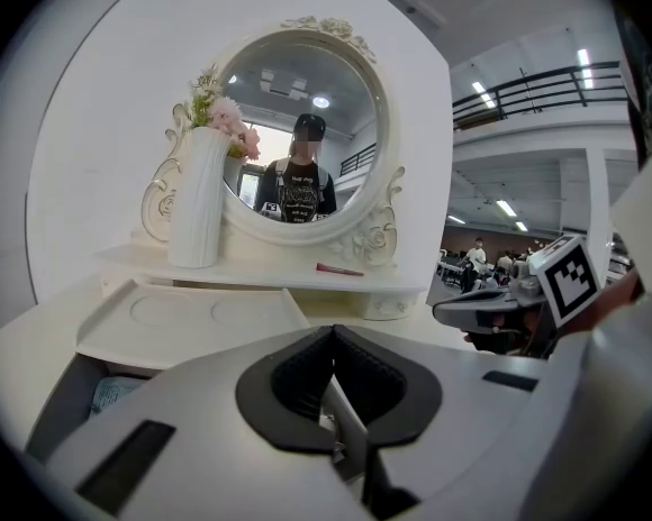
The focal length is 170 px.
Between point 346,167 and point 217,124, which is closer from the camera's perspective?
point 217,124

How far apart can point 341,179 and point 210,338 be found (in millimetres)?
428

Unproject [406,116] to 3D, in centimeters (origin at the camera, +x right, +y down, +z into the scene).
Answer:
(25.4, -45.8, 39.8)

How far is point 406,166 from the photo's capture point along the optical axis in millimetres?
442

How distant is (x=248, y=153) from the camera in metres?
0.351

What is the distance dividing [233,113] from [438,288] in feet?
4.440

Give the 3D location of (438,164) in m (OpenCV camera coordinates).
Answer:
(0.440, -0.370, 0.522)

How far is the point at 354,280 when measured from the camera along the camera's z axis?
0.378 m

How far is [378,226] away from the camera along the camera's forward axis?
17.88 inches

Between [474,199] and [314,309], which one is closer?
[314,309]

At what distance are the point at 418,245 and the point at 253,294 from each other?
1.793ft

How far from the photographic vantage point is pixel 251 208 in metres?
0.347

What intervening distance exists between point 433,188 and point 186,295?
0.747 m

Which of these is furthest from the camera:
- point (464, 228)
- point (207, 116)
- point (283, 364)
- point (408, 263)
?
point (464, 228)

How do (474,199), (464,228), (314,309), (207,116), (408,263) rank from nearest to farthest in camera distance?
(207,116) → (314,309) → (408,263) → (474,199) → (464,228)

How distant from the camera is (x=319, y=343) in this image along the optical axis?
9.6 cm

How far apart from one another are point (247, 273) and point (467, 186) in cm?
448.7

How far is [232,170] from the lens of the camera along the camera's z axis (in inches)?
13.68

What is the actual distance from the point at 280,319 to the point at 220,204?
8.98 inches

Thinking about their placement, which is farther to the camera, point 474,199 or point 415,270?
point 474,199

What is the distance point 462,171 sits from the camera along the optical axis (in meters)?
2.541

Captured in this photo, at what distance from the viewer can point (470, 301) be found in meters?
0.167

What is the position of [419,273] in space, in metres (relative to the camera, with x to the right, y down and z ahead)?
(0.358, 0.053, 0.597)
